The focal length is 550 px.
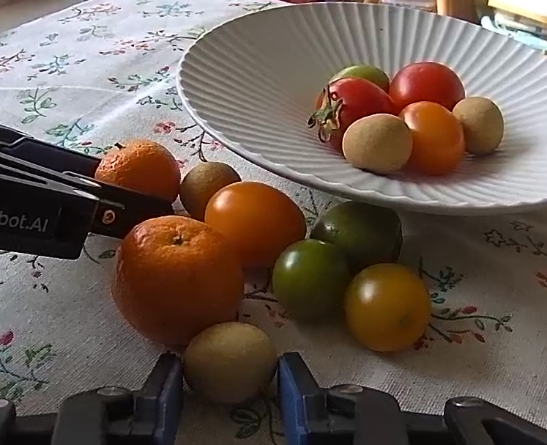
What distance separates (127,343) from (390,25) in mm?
248

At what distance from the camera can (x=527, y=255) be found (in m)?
0.206

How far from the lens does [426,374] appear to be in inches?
6.46

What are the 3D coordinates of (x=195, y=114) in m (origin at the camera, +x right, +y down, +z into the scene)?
(-0.029, -0.041, 0.205)

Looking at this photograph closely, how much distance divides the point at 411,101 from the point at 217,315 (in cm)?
14.7

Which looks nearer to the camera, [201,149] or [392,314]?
[392,314]

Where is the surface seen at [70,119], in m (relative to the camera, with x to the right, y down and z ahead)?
(-0.113, -0.059, 0.289)

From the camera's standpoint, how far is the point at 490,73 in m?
0.287

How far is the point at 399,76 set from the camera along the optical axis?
0.261 m

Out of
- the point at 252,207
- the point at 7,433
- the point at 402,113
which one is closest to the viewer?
the point at 7,433

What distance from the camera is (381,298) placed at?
0.537 ft

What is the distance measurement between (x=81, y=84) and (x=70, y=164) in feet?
0.417

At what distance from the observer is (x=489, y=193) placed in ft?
0.628

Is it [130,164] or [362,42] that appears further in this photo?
[362,42]

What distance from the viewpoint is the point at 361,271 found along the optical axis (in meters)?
0.174

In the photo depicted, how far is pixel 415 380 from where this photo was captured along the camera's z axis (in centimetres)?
16.2

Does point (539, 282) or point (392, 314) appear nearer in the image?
point (392, 314)

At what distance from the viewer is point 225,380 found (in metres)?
0.138

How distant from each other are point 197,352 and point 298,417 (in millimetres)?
48

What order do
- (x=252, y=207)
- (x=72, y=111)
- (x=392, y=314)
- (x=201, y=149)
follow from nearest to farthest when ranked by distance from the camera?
1. (x=392, y=314)
2. (x=252, y=207)
3. (x=201, y=149)
4. (x=72, y=111)

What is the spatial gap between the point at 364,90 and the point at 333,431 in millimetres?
175

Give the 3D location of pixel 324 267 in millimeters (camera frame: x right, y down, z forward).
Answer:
(16, 14, 174)

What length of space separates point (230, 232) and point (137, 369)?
5.6 centimetres
